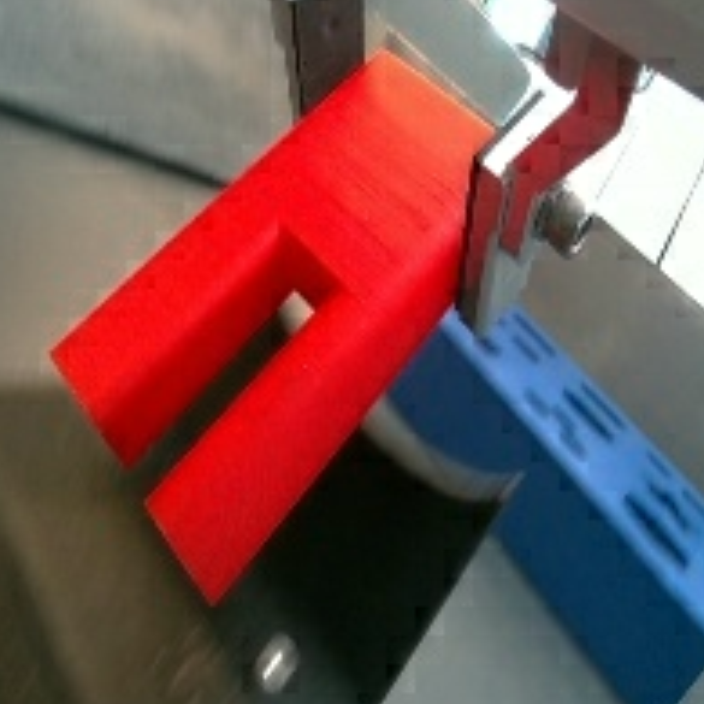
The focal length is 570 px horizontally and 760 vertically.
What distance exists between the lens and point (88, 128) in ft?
1.08

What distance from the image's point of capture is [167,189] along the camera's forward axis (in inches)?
14.14

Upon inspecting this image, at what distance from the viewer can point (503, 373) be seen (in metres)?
0.33

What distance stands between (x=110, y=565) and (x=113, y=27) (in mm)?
290

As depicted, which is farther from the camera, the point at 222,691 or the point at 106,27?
the point at 106,27

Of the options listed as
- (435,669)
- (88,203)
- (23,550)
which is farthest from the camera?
(88,203)

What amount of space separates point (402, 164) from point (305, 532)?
9.5 centimetres

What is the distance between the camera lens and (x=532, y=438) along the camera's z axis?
0.966ft

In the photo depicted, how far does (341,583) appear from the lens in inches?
6.78

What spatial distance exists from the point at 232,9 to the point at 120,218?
0.21 metres

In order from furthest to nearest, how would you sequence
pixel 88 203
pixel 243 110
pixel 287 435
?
pixel 243 110 > pixel 88 203 > pixel 287 435

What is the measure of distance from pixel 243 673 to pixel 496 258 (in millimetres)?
105

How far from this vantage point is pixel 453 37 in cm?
85.7

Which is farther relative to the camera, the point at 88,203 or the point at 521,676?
the point at 88,203

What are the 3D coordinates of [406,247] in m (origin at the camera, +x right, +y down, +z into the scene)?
(0.011, -0.016, 0.117)

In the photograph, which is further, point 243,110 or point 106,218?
point 243,110

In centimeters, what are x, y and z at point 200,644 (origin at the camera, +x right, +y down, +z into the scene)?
(-4.0, 5.8, 15.2)

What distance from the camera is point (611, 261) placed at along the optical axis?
53.5cm

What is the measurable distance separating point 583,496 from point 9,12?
1.158 ft

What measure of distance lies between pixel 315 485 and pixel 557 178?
0.11 meters

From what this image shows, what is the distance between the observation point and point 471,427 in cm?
31.4

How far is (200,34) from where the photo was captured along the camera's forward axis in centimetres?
41.0

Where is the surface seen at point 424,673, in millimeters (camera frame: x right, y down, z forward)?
(26, 87, 205)
